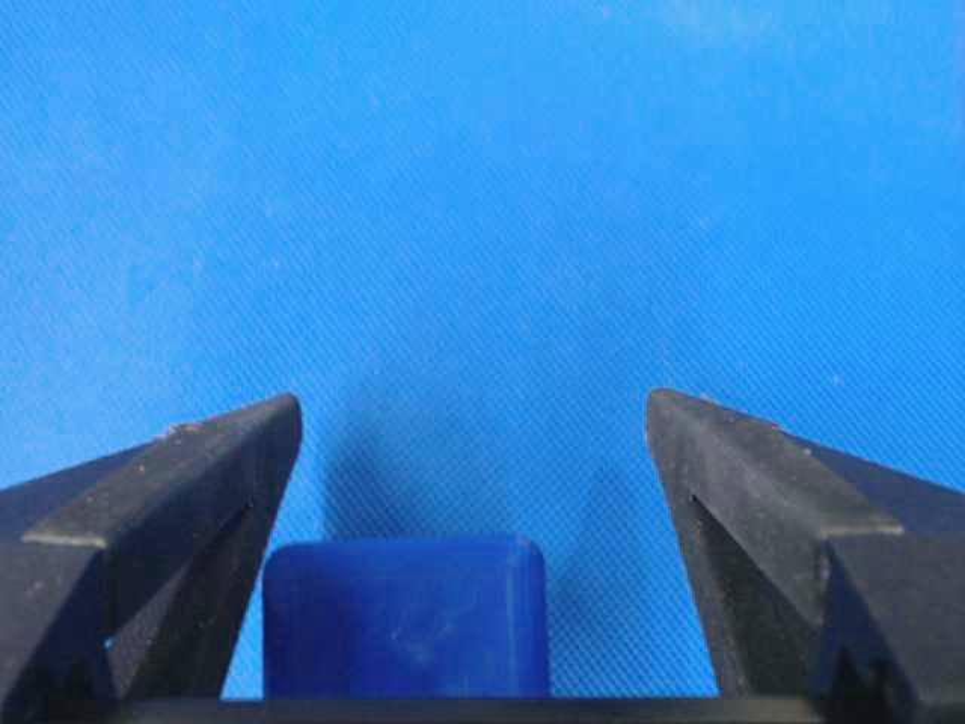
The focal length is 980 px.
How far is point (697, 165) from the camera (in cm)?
18.9
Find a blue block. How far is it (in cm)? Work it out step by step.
Position in the image: (373, 617)
Opposite edges: (263, 620), (544, 616)
Span in the image = √((544 − 263)² + (620 − 616)²) = 281 px
Actual span ≈ 3.8 cm
Depth = focal length × actual span ÷ span in the image = 980 × 3.8 ÷ 281 = 13.3 cm
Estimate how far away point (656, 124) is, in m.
0.190
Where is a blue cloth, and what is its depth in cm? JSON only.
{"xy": [468, 225], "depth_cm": 18.4}
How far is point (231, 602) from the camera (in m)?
0.130
